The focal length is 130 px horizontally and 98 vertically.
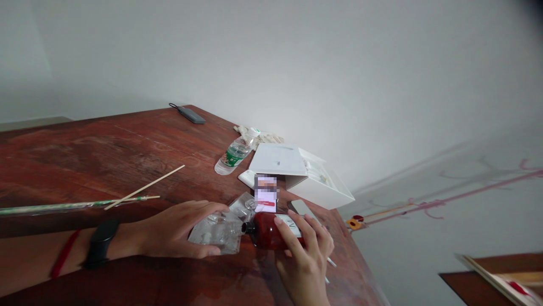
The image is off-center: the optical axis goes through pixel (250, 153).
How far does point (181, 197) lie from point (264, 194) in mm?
230

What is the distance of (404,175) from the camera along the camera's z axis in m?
1.158

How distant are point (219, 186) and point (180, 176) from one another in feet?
0.373

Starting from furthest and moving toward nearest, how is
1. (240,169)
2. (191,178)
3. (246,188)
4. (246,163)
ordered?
(246,163)
(240,169)
(246,188)
(191,178)

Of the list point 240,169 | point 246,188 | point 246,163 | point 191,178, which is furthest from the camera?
point 246,163

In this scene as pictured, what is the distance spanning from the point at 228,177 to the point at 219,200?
4.20 inches

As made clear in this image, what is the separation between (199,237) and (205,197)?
4.77 inches

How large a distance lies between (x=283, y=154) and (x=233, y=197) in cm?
33.6

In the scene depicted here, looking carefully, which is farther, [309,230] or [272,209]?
[272,209]

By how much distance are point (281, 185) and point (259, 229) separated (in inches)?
12.65

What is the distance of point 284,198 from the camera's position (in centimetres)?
47.0

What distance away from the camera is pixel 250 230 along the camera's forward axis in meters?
0.224

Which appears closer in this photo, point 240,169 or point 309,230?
point 309,230

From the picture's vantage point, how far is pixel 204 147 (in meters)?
0.521

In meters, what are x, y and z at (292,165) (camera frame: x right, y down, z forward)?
(0.161, 0.064, 0.512)

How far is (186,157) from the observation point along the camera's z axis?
42.7 centimetres

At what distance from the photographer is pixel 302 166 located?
0.506 metres

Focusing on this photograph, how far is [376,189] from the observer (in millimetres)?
1270

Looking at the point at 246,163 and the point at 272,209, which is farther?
the point at 246,163

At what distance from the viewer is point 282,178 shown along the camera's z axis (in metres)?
0.586

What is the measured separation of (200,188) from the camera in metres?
0.357

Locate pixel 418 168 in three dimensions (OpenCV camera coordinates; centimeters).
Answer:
(141.4, 18.1, 111.3)

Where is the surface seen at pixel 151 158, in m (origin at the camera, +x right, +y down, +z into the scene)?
(-0.276, 0.021, 0.368)
